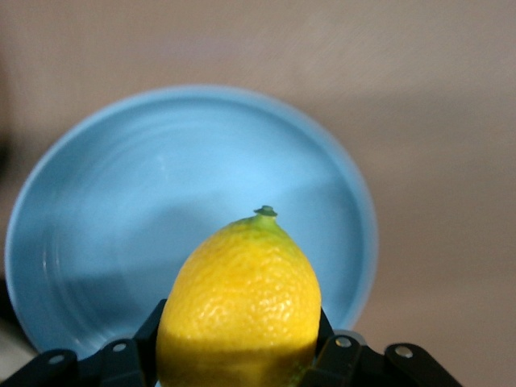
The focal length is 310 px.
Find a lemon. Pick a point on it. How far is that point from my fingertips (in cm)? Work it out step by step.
Where the fingertips would meet: pixel (239, 308), depth ≈ 16.4 cm
Lemon: pixel (239, 322), depth ≈ 9.6 cm
Forward = object depth - fingertip depth = 9.6 - 16.4 = -6.8 cm
Right of the fingertips ≈ 0.4 cm
Down from the fingertips ≈ -2.0 cm
Straight-line distance = √(forward² + right² + down²) = √((-6.8)² + 0.4² + (-2.0)²) = 7.1 cm
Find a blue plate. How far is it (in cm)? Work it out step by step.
Pixel: (169, 164)
Edge pixels: (7, 236), (369, 195)
Size in pixels = √((369 - 7)² + (236 - 195)²) = 364 px
Actual size ≈ 21.7 cm
Distance from the camera = focal length · actual size / size in pixels = 310 · 21.7 / 364 = 18.5 cm
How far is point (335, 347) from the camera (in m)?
0.108
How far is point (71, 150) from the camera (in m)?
0.165
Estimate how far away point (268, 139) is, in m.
0.181
